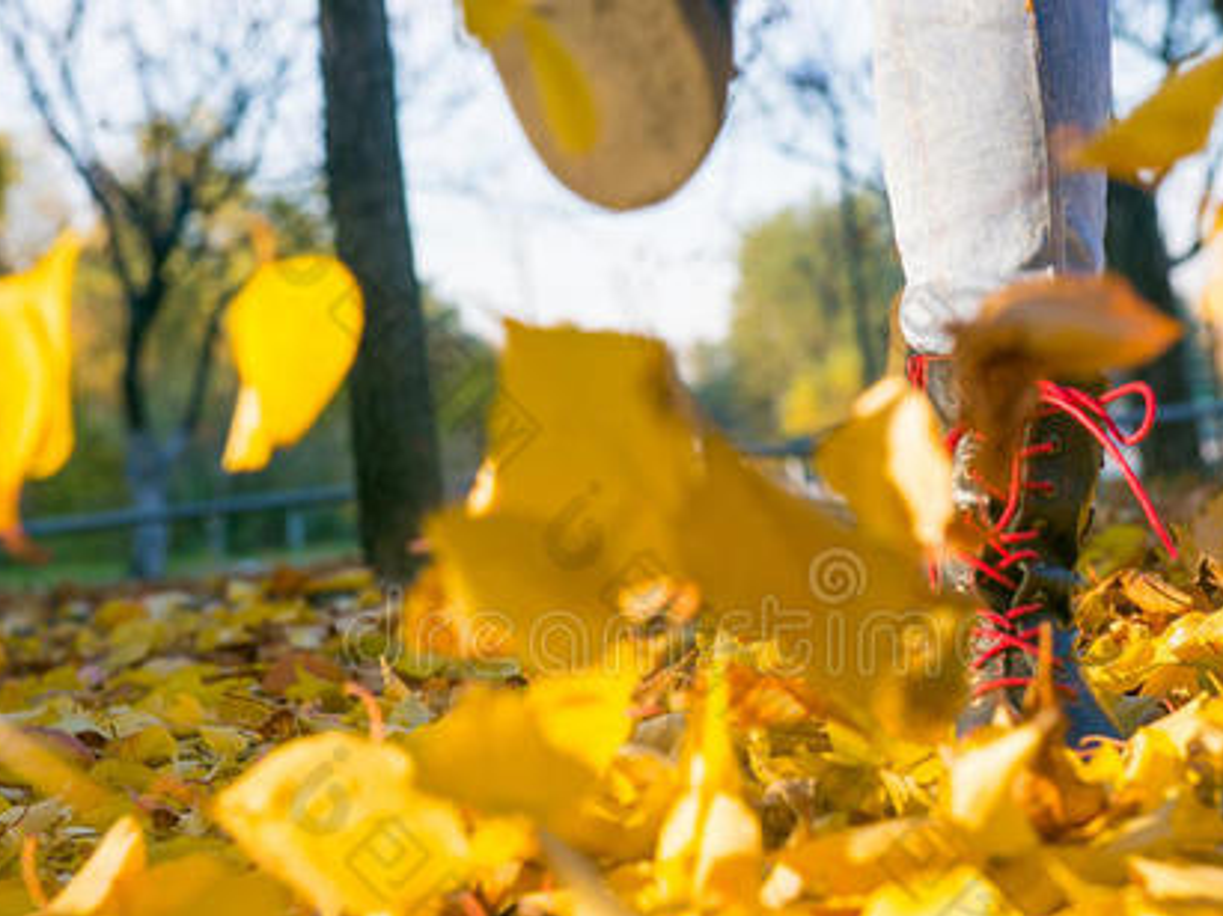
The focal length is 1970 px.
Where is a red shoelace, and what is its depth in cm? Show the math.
Location: (1025, 536)
Opposite edges: (974, 691), (1126, 385)
Apparent span = sqrt((1126 - 974)^2 + (691 - 385)^2) = 342 px
True span ≈ 18.3 cm
Depth = focal length * true span / apparent span = 1970 * 18.3 / 342 = 105.4 cm
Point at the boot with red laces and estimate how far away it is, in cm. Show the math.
Location: (1034, 542)
Opposite edges: (1022, 712), (1042, 382)
Apparent span = sqrt((1042 - 1022)^2 + (712 - 382)^2) = 331 px
True span ≈ 17.9 cm
Depth = focal length * true span / apparent span = 1970 * 17.9 / 331 = 106.5 cm
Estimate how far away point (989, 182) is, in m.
1.048
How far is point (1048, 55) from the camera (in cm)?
103.1
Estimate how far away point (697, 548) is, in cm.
78.0
